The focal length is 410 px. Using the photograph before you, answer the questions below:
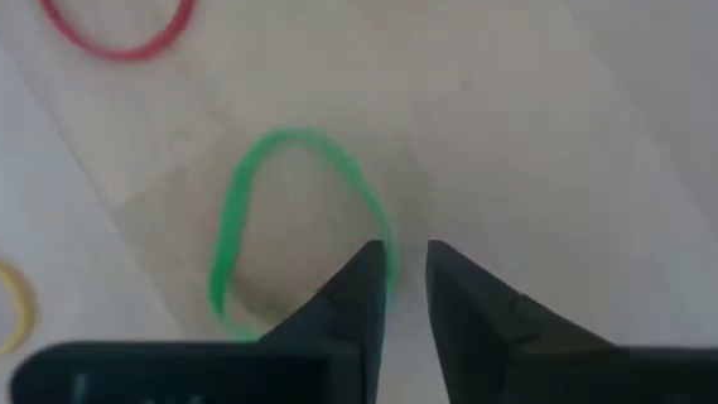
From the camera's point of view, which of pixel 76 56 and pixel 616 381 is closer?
pixel 616 381

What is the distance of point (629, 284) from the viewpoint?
0.11 meters

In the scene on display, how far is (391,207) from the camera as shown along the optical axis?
11.4 centimetres

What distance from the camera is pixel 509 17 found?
0.11 m

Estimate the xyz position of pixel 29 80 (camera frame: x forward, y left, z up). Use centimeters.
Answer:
(12.1, 9.8, 3.6)

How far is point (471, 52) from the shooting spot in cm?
11.0

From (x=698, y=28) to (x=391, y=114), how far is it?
8.3cm

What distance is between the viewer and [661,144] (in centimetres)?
10.7

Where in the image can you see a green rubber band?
(266, 222)

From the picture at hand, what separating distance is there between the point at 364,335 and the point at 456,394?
1.30 inches

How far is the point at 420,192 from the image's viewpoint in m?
0.11

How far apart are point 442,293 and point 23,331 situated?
0.13m

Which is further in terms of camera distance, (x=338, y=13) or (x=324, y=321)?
(x=338, y=13)

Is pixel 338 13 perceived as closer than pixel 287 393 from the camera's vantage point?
No

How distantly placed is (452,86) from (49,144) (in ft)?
0.39

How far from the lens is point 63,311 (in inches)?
4.92

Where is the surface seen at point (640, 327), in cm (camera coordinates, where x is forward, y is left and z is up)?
(11.0, -7.7, -3.4)

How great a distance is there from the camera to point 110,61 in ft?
0.39
